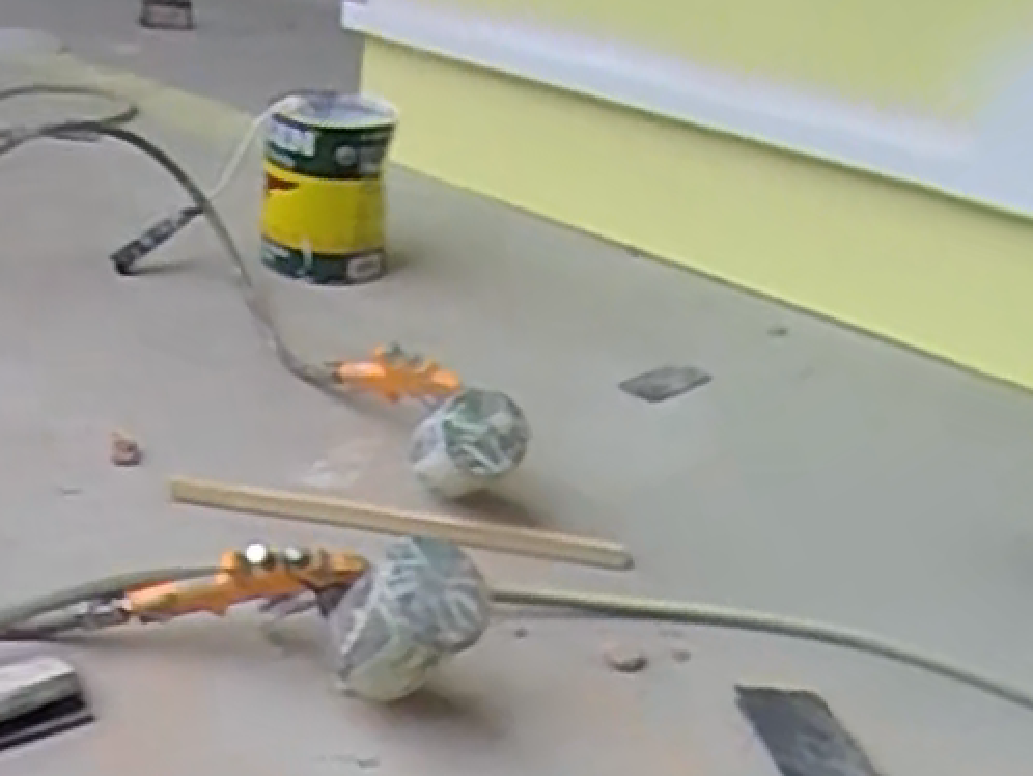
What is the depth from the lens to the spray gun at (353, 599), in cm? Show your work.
Edges: (79, 625), (490, 612)
True size across the view ~ 27.8 cm
Size in the image = sqrt((490 - 79)**2 + (625 - 612)**2) = 411 px
Focal length ~ 1310 px
Depth = focal length * true size / size in the image = 1310 * 27.8 / 411 = 88.6 cm
